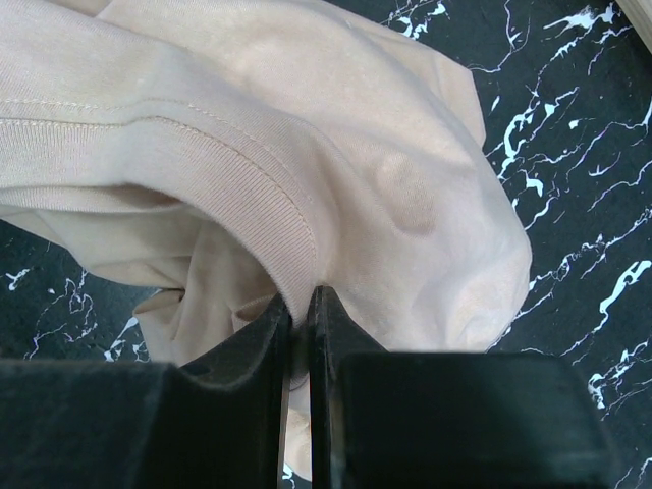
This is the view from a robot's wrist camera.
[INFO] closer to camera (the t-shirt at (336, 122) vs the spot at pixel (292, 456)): the t-shirt at (336, 122)
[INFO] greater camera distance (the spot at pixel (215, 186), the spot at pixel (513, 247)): the spot at pixel (513, 247)
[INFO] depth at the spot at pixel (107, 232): 18.9 cm
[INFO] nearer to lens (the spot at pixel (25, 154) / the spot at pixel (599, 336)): the spot at pixel (25, 154)
